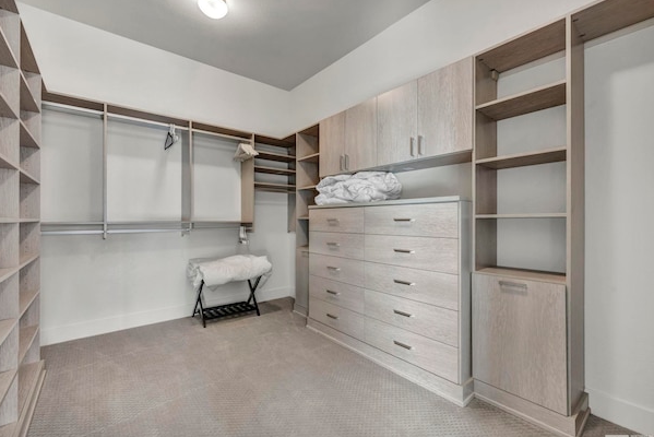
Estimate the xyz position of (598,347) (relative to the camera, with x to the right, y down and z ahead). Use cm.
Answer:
(151, 72, 164)

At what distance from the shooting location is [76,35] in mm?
2598

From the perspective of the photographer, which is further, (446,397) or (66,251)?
(66,251)

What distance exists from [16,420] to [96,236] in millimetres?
1694

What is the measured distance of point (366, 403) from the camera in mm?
1722

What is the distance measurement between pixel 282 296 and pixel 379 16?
10.9 feet

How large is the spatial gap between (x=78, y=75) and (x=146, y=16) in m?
0.82

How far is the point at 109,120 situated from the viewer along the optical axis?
270cm

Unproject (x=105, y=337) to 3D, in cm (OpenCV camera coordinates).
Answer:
(-203, 109, 263)

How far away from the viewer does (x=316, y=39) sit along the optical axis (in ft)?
9.64

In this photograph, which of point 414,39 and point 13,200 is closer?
point 13,200

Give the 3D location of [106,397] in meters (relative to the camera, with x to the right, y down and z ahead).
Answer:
(-1.34, 1.09, 1.75)

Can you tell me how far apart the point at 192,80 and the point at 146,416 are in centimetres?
317

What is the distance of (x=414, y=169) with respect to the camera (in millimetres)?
2506

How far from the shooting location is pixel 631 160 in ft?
5.07

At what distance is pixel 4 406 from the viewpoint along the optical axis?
51.6 inches

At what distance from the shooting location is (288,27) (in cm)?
274

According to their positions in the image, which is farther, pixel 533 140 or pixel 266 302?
pixel 266 302

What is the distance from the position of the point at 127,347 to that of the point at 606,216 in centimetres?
347

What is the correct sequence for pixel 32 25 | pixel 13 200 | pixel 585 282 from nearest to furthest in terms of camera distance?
pixel 13 200 → pixel 585 282 → pixel 32 25

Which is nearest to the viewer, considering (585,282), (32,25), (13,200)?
(13,200)

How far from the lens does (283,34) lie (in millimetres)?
2832

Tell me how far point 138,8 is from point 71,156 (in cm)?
140
